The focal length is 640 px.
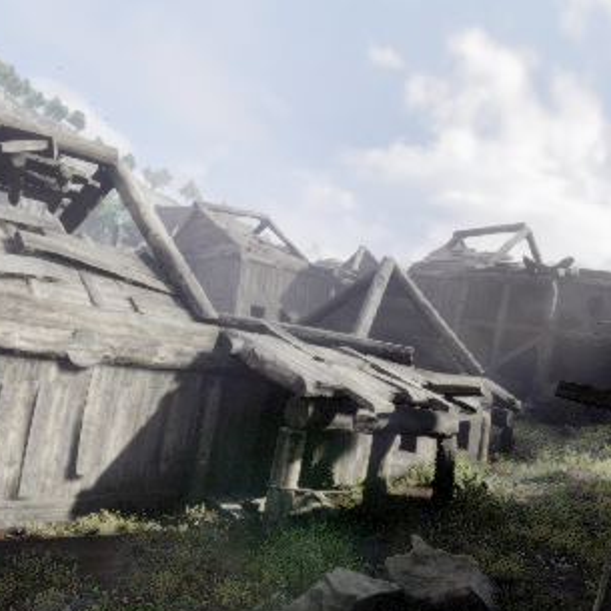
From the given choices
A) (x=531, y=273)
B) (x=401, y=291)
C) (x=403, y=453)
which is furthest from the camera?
(x=531, y=273)

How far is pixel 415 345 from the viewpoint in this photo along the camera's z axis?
19.8 metres

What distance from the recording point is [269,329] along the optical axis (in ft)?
42.1

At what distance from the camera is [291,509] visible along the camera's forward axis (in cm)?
1014

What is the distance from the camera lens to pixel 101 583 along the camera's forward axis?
7.82 metres

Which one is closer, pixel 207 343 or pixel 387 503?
pixel 207 343

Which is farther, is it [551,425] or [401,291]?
[551,425]

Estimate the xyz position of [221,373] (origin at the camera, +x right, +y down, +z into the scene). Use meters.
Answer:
(-1.41, 1.27, 11.74)

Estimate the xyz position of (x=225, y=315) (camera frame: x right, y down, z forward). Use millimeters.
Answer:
(-1730, 322, 15400)

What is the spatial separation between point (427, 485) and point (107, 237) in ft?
170

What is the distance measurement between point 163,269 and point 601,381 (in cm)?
2198

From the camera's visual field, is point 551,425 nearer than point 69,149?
No

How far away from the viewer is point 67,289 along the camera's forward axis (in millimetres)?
10615

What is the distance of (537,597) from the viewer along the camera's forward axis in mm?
7813

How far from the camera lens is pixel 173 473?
448 inches

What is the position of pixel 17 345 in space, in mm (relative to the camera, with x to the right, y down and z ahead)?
(-3820, 628, 9580)

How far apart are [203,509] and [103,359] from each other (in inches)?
113

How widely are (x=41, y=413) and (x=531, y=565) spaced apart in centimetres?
760

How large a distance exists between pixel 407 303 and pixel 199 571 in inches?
532

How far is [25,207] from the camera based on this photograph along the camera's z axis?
4478 cm

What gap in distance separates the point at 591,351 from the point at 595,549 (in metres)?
19.9

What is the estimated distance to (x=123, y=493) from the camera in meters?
10.7

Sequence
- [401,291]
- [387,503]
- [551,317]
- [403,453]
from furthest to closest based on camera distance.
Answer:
1. [551,317]
2. [401,291]
3. [403,453]
4. [387,503]
